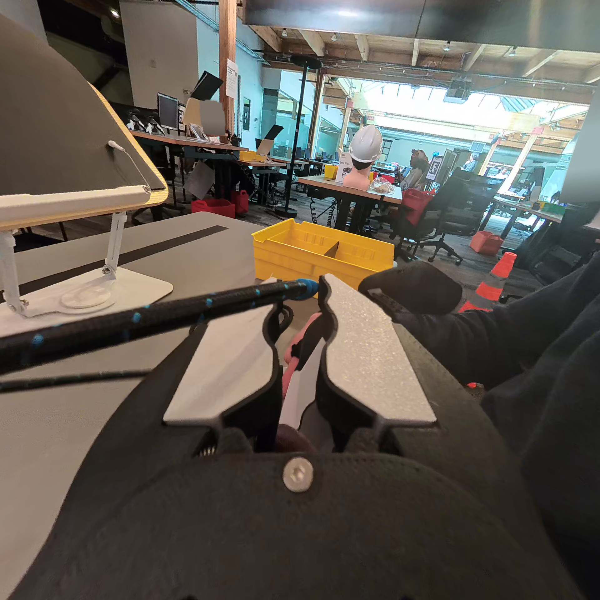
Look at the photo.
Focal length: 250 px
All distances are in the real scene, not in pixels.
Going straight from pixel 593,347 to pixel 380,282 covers twenty centimetres.
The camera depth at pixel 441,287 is eighteen centimetres.
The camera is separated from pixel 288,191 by four hundred four centimetres.
